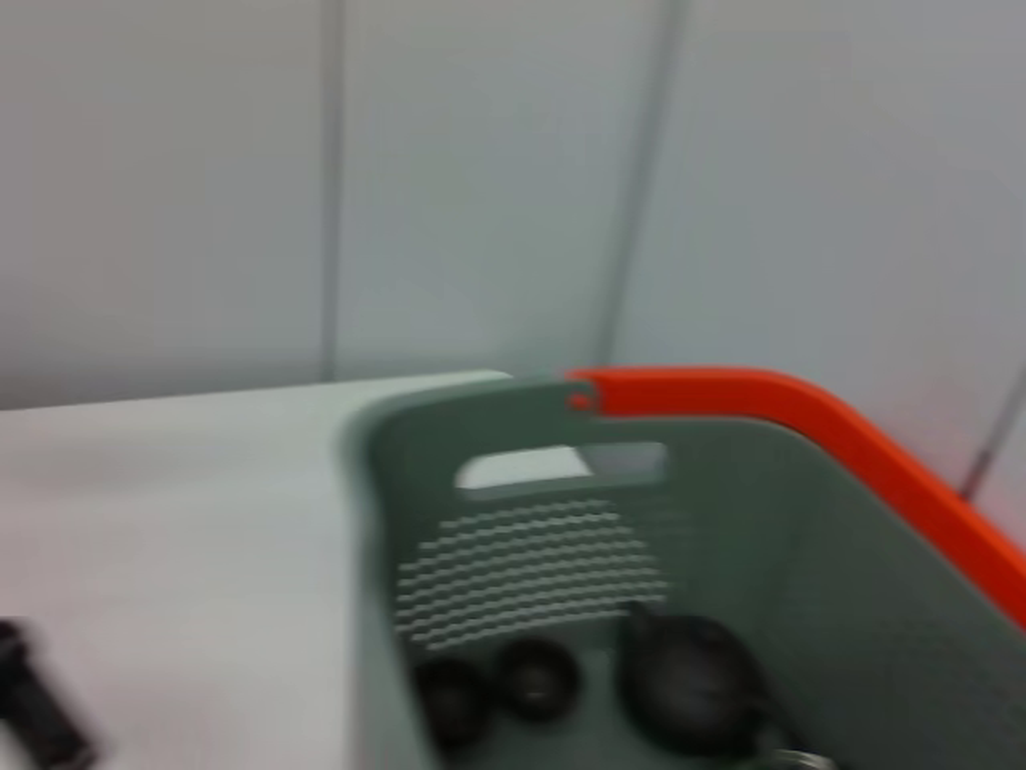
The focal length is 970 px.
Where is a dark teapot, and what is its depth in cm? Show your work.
Pixel: (693, 690)
Edges: (619, 670), (765, 700)
Apparent size = √((765 - 619)² + (700 - 670)²) = 149 px
Actual size ≈ 7.7 cm
Depth = focal length · actual size / apparent size = 970 · 7.7 / 149 = 50.1 cm
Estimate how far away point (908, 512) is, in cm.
43.1
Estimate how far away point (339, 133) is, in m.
0.639
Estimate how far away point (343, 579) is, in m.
0.576
